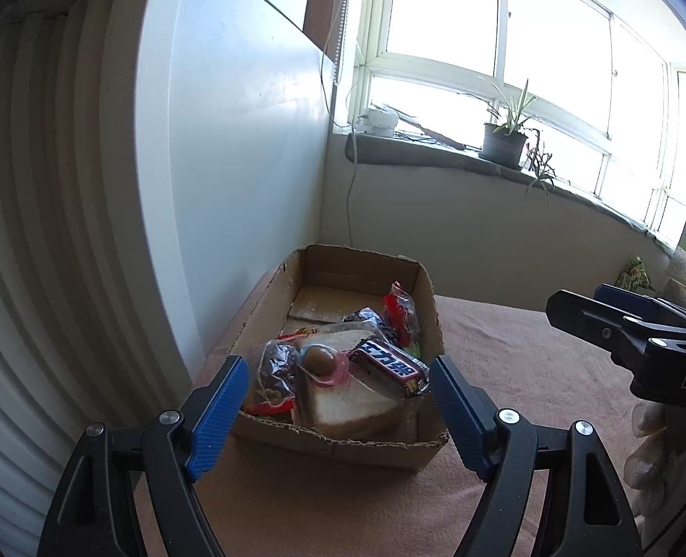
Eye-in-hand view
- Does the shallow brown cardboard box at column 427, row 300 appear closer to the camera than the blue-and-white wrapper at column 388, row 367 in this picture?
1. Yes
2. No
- 2.
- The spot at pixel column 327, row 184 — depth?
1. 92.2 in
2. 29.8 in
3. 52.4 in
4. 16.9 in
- 2.
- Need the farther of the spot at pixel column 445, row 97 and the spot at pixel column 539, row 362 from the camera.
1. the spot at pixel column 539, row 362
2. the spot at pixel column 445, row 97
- 2.
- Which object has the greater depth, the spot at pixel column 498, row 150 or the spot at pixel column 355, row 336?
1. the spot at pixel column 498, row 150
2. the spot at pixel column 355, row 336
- 1.
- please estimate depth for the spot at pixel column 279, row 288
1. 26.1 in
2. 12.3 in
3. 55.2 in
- 2.
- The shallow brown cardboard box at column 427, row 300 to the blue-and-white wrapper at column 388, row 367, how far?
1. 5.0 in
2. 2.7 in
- 1.
